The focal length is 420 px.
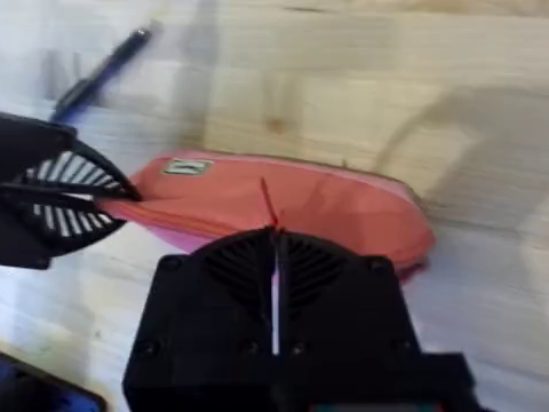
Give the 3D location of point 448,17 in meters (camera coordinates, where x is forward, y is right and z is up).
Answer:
(0.271, 0.114, 0.123)

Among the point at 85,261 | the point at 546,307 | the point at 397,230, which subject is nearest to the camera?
the point at 397,230

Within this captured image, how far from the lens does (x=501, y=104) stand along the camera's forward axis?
26.8 centimetres

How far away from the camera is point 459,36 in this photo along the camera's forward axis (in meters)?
0.27

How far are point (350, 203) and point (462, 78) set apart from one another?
11.9cm

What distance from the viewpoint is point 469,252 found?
0.29 metres

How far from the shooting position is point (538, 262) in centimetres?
27.4

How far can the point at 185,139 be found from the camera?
1.152ft

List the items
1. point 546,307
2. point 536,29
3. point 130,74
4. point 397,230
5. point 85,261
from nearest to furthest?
point 397,230 < point 536,29 < point 546,307 < point 130,74 < point 85,261

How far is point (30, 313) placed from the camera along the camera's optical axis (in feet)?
1.47

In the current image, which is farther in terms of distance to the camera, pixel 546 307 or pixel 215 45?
pixel 215 45

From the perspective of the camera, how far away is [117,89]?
1.206 ft

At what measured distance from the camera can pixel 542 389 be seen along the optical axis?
0.28 metres

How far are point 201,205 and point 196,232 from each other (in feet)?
0.07

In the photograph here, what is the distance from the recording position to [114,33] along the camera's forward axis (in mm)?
361

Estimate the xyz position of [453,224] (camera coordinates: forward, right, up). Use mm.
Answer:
(288, 123, -13)

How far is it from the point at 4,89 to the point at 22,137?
237mm

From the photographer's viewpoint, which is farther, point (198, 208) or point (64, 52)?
point (64, 52)

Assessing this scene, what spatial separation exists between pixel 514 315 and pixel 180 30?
0.33 m

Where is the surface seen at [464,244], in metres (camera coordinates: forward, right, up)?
(0.288, 0.130, -0.026)

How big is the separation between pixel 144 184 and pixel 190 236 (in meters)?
0.08

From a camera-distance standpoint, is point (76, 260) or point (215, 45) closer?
point (215, 45)
